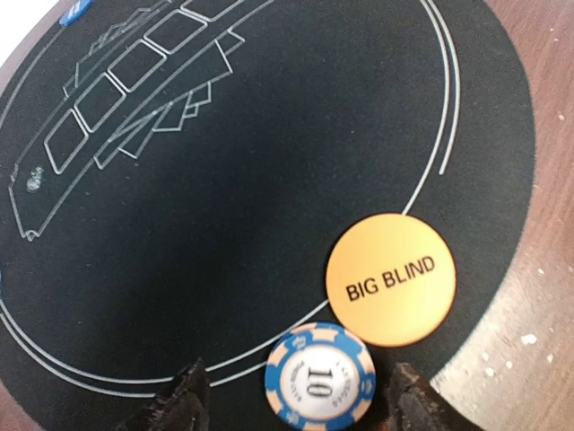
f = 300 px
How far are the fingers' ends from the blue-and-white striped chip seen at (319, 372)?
Around 0.8 centimeters, I'd say.
